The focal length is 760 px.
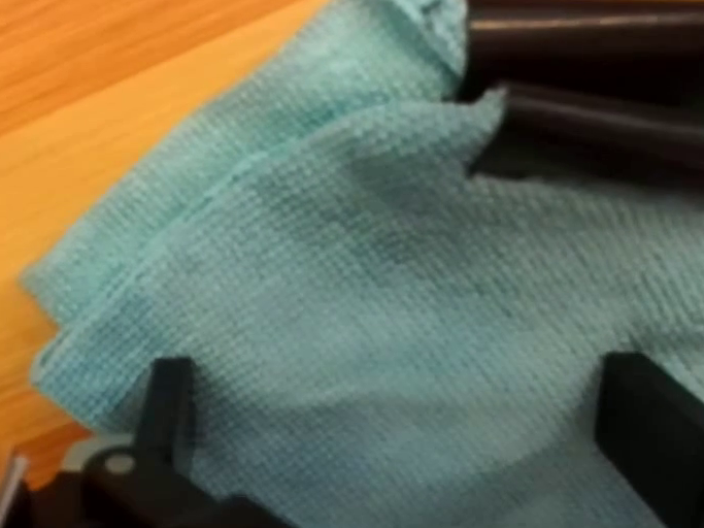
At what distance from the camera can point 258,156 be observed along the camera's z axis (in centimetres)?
14.3

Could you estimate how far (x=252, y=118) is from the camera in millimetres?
143

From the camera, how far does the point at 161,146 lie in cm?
14.4

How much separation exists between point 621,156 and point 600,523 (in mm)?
82

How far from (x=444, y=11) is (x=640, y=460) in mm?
91

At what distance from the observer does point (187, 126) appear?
0.471 ft

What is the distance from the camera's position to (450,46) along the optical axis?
136 millimetres

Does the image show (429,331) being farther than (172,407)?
Yes

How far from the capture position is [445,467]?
16.1 cm

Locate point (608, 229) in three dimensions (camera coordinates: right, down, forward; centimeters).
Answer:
(4.8, -0.6, 15.0)

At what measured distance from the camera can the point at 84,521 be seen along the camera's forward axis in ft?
0.344

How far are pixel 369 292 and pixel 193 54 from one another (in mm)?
58

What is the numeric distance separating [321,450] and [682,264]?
0.079 metres

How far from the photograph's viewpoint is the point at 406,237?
148 mm

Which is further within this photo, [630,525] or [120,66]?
[630,525]

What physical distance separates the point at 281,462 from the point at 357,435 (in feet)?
0.055

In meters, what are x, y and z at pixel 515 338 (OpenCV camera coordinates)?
(0.033, 0.015, 0.156)

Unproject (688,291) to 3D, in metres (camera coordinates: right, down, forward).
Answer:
(0.064, 0.006, 0.154)

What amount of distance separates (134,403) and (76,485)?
4.0 cm

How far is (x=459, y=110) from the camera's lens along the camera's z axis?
0.136m

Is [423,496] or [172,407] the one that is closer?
[172,407]
